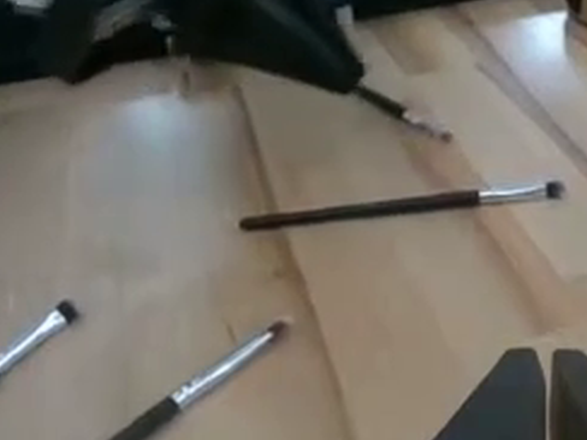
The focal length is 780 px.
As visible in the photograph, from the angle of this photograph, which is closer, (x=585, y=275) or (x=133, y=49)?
(x=585, y=275)

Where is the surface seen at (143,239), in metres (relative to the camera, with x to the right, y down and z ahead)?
(-0.062, 0.009, 0.358)

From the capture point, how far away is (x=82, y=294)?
33.2 cm

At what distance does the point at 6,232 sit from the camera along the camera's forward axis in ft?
1.246

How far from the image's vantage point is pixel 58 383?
0.290 m

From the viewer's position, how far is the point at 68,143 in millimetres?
444

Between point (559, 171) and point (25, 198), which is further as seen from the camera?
point (25, 198)

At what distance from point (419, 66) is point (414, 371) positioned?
0.251 meters

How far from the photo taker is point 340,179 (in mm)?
372

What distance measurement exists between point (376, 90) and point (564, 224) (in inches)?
6.47

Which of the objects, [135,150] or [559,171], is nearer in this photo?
[559,171]

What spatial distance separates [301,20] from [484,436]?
299mm

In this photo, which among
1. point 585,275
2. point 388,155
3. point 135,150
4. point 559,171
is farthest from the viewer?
point 135,150

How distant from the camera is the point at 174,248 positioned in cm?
34.7

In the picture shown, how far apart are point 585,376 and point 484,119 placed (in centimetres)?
32.6

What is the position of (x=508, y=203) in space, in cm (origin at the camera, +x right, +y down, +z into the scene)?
(9.4, -0.8, 33.4)

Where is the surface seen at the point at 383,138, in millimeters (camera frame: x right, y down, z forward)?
(47, -41, 398)

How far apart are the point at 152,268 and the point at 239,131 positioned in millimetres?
116

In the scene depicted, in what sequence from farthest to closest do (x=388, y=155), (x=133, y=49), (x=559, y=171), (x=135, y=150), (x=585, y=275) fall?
(x=133, y=49) → (x=135, y=150) → (x=388, y=155) → (x=559, y=171) → (x=585, y=275)

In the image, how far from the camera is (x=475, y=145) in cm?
37.8

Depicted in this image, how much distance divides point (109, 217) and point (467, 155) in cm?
16.6

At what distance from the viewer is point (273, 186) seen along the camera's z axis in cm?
37.7

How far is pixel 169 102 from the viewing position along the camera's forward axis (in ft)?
1.541
